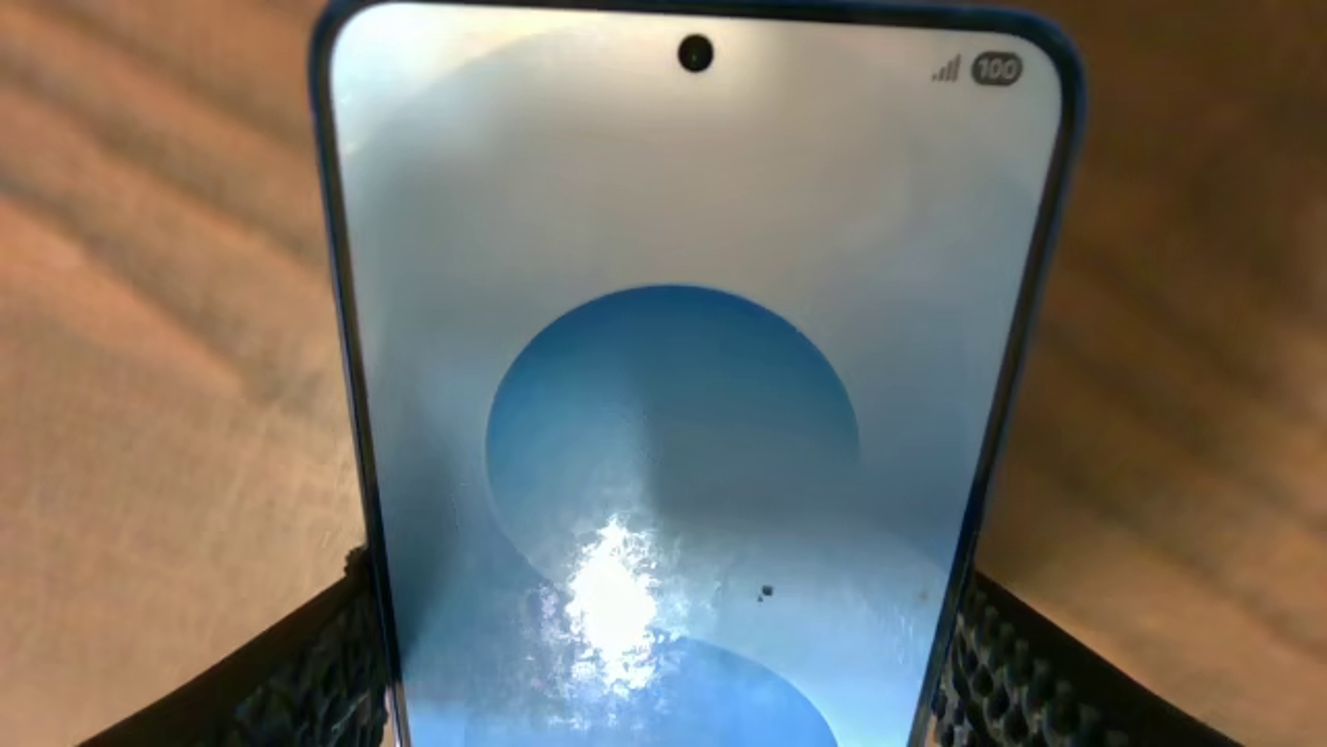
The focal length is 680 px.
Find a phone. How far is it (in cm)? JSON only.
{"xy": [693, 208], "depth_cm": 6.8}
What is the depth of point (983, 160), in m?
0.067
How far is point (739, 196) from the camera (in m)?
0.068
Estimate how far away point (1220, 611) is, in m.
0.096
